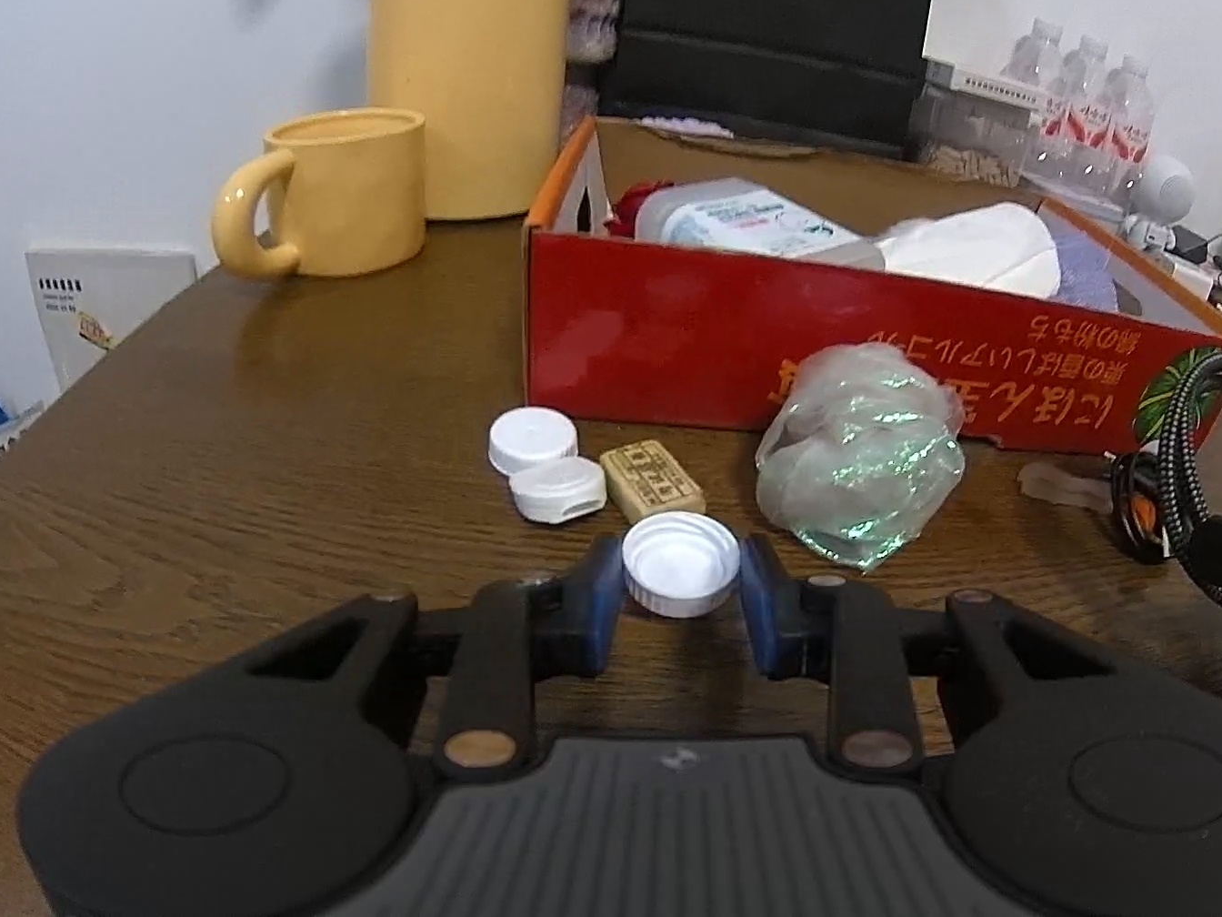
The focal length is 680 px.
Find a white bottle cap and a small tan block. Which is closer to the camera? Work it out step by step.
White bottle cap: at (681, 565), depth ~ 16.2 cm
Small tan block: at (654, 481), depth ~ 20.1 cm
Compare the depths: 16.2 < 20.1
Closer to the camera: white bottle cap
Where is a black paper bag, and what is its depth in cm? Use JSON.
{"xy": [772, 8], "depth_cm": 48.7}
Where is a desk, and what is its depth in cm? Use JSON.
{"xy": [226, 481], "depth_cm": 18.8}
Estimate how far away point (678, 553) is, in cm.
16.4
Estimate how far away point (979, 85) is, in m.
0.463
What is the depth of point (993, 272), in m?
0.305
